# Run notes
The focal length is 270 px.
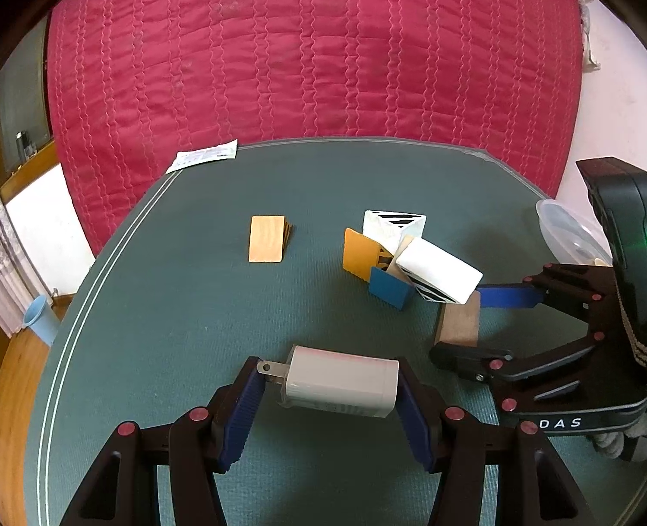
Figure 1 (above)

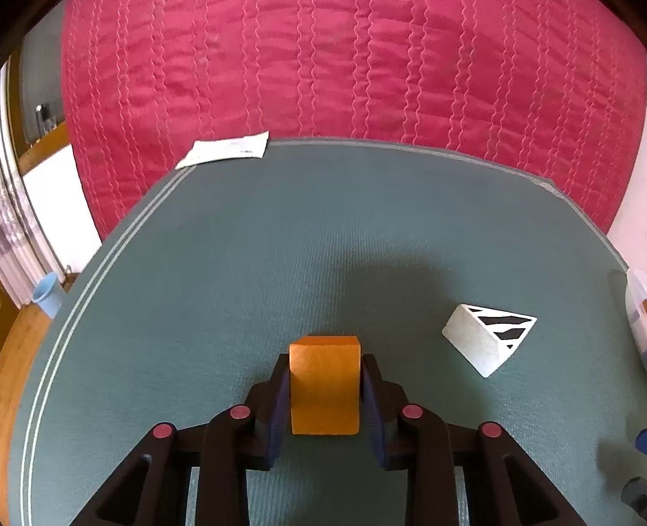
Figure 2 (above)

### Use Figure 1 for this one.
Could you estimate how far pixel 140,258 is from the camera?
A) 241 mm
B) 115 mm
A

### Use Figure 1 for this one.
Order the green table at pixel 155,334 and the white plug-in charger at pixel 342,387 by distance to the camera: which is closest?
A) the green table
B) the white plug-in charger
B

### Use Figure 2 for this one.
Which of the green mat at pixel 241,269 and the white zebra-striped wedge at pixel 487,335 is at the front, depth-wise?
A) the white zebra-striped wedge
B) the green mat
A

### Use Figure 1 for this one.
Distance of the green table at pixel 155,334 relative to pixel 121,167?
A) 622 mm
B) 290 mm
A

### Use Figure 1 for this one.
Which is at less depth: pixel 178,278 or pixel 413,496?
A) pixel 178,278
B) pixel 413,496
B

